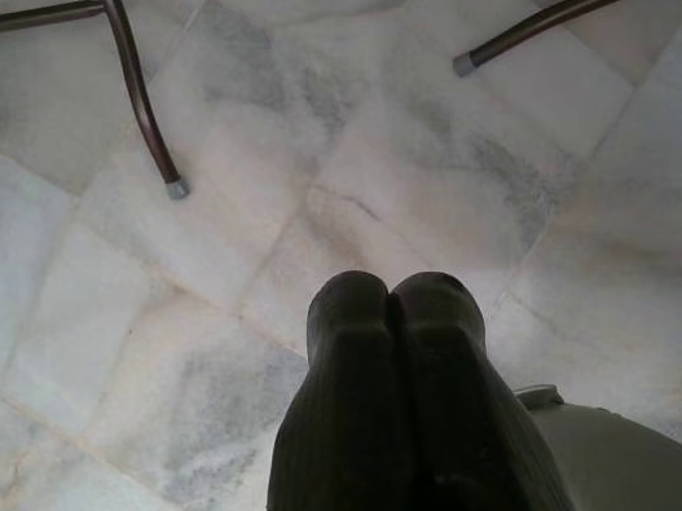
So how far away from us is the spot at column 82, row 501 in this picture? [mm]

Approx. 649 mm.

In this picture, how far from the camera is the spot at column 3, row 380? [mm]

Approx. 681 mm.

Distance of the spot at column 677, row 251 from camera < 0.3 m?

No.

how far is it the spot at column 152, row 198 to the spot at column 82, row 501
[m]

Approx. 0.40 m.

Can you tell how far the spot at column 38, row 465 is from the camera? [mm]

Approx. 662 mm.

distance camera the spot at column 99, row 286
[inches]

Approx. 27 in.

